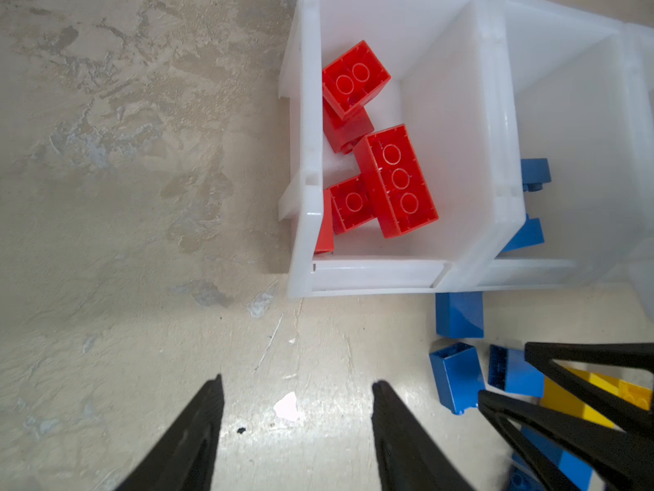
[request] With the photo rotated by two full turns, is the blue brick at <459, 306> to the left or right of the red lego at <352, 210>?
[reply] right
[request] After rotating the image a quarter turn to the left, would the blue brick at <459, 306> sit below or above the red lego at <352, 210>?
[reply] above
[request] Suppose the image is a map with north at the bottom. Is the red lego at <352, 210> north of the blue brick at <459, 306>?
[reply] no
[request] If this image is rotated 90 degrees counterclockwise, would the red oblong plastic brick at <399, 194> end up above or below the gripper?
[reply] above
